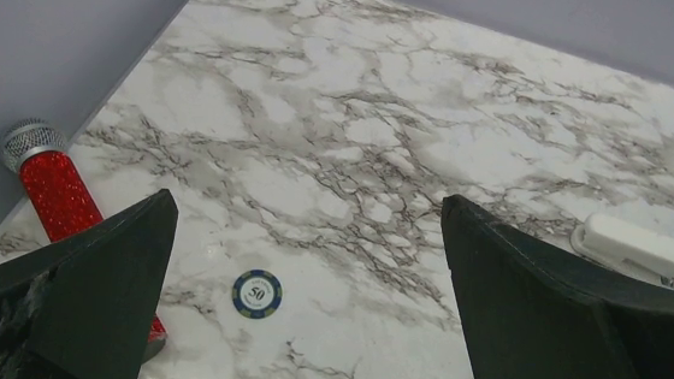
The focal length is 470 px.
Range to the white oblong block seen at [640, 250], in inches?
Around 16.2 in.

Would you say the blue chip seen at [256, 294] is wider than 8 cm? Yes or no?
no

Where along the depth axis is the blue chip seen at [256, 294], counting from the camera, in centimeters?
I'd estimate 37.7 cm.

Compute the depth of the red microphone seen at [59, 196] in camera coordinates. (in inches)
Roughly 14.4 in from the viewpoint.

